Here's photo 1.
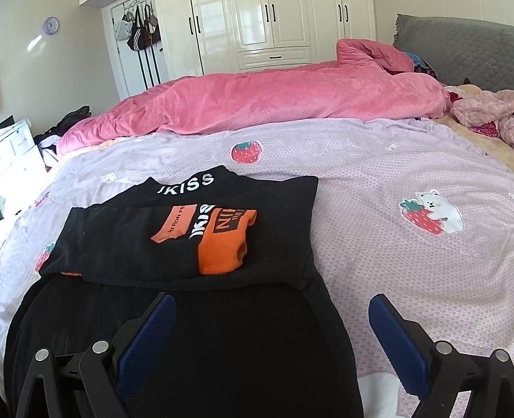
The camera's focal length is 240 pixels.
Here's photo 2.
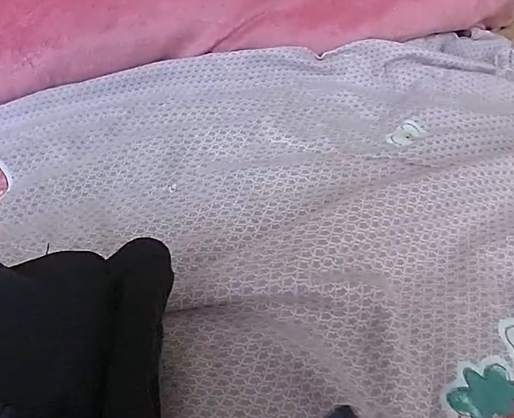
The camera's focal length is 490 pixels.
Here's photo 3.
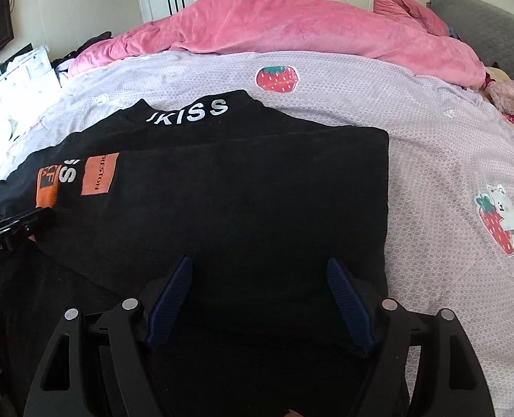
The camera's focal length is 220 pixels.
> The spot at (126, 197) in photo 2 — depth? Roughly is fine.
25 centimetres
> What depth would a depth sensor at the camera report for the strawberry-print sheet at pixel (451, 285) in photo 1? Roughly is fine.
16 centimetres
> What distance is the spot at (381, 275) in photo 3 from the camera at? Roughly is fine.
10 centimetres
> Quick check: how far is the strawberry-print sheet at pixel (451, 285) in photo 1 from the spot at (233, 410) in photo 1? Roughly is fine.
22 centimetres
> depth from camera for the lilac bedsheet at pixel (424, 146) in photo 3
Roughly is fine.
17 centimetres
